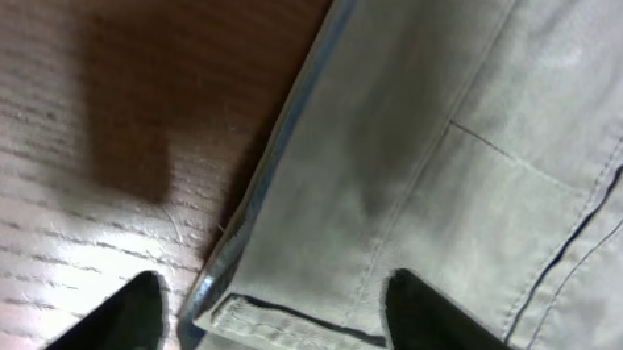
Distance of the cloth near x=478, y=161 from the gripper fingertips? I need it in inches. 2.6 inches
